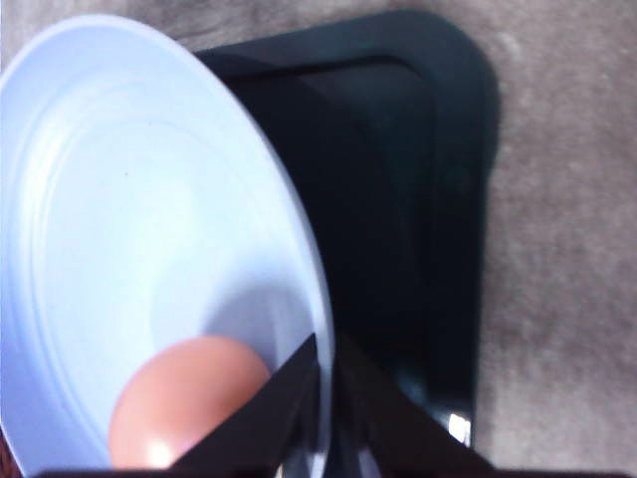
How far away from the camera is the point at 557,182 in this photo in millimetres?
100

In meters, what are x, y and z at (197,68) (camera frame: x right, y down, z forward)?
(-0.032, -0.042, 0.111)

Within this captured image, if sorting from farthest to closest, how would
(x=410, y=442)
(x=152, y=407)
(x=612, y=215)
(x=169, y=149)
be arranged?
(x=169, y=149) > (x=152, y=407) > (x=612, y=215) > (x=410, y=442)

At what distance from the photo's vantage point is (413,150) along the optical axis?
0.112 meters

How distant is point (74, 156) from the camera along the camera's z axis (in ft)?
0.602

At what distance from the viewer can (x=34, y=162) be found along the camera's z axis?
190 millimetres

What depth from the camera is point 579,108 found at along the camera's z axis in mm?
96

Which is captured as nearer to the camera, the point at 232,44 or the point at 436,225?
the point at 436,225

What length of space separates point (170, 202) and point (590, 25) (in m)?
0.133

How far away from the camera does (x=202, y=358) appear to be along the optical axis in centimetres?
12.3

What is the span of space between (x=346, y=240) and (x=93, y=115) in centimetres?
11.3

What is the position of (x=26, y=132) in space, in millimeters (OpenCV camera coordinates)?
(-121, -42, 182)

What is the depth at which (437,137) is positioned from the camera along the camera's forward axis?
0.345 ft

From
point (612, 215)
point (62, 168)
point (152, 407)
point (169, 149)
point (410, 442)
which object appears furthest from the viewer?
point (62, 168)

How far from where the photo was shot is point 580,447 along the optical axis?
4.09 inches

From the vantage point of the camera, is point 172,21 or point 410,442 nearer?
point 410,442

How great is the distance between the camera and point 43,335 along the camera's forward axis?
214 mm

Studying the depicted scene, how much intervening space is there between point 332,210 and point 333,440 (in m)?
0.060

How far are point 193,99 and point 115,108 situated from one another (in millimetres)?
45

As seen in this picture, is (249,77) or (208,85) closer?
(208,85)

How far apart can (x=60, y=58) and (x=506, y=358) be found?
167 mm

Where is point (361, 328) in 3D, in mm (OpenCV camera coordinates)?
(10, 25, 126)

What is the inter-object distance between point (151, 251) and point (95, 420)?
0.092 m
